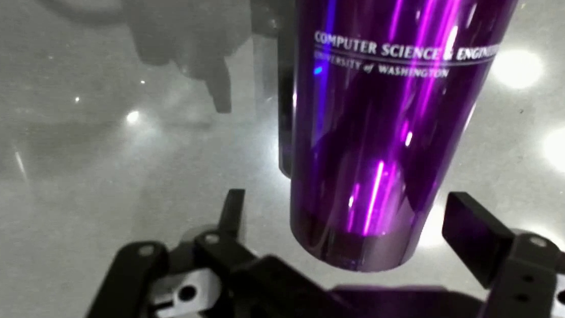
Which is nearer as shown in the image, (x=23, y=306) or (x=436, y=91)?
(x=436, y=91)

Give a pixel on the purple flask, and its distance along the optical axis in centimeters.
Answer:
(384,135), 11.5 centimeters

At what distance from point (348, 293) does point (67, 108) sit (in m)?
0.184

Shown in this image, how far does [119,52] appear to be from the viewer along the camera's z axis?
7.60 inches

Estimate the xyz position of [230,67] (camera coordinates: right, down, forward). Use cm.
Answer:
(-2.8, -4.9, 20.0)

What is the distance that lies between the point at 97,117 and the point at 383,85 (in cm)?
16.5

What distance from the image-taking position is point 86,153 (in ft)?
0.706

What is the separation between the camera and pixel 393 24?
97 mm

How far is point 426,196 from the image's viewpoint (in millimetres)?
134

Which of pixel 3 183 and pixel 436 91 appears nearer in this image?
pixel 436 91

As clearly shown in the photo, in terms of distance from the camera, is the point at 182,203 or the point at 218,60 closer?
the point at 218,60

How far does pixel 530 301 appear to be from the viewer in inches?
3.30

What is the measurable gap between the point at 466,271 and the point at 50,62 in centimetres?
29.7

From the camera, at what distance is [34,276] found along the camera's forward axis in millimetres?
250

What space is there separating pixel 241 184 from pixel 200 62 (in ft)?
0.251

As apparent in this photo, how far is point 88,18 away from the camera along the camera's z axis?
185mm

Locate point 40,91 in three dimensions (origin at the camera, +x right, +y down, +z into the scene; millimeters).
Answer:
(-129, -36, 199)

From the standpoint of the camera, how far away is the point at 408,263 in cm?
26.4
